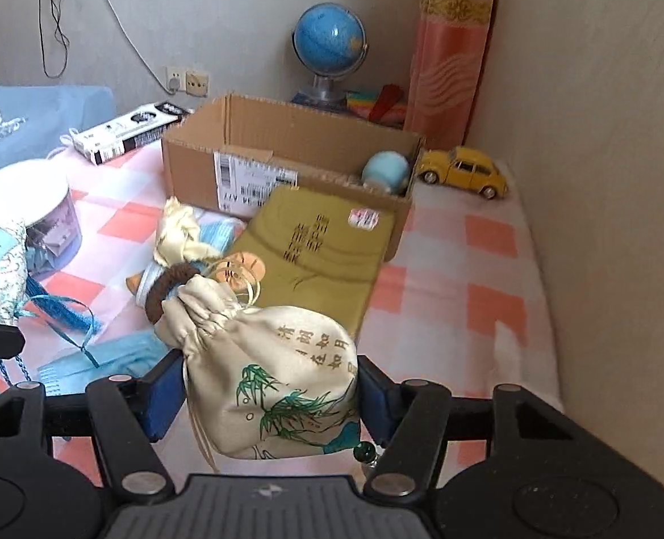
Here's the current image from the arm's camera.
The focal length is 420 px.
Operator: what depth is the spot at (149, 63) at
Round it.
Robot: Around 132 centimeters.
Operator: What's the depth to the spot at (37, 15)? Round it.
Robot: It's about 118 centimeters away.
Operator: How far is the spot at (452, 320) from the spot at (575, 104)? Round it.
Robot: The distance is about 26 centimeters.
